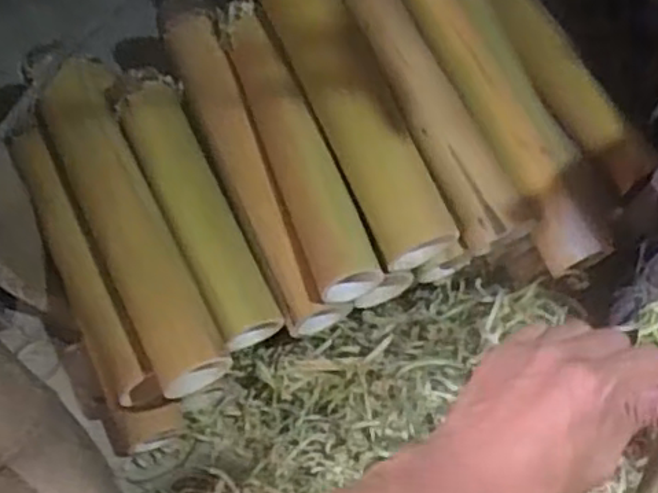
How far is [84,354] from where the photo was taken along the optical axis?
36.36 inches

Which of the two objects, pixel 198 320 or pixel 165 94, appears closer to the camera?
pixel 198 320

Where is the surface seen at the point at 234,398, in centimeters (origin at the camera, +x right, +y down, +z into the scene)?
(-11.1, 17.9, 92.6)

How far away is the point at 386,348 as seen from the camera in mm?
884

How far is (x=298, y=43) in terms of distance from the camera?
2.774 feet

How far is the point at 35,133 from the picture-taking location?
0.919 m

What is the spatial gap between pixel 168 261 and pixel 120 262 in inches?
1.91

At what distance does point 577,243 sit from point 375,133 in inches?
9.36

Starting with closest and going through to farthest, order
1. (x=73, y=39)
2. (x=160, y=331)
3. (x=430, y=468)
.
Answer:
(x=430, y=468)
(x=160, y=331)
(x=73, y=39)

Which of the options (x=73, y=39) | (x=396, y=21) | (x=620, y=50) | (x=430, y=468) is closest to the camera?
(x=430, y=468)

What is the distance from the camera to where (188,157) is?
0.892m

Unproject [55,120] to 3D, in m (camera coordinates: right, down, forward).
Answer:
(-0.309, -0.143, 0.896)

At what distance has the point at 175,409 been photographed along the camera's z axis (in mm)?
865

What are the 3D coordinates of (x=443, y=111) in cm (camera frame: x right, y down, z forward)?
(12.2, -14.4, 84.4)

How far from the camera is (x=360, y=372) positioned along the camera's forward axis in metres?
0.875

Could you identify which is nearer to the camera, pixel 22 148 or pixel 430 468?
pixel 430 468

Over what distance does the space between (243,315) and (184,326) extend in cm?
6.2

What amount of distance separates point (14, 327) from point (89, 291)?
0.163m

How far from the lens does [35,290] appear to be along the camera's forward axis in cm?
93.0

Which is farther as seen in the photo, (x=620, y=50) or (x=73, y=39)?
(x=73, y=39)

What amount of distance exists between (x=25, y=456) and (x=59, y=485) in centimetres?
5.1

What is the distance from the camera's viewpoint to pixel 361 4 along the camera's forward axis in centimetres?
88.2

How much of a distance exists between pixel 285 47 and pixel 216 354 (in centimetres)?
34.1
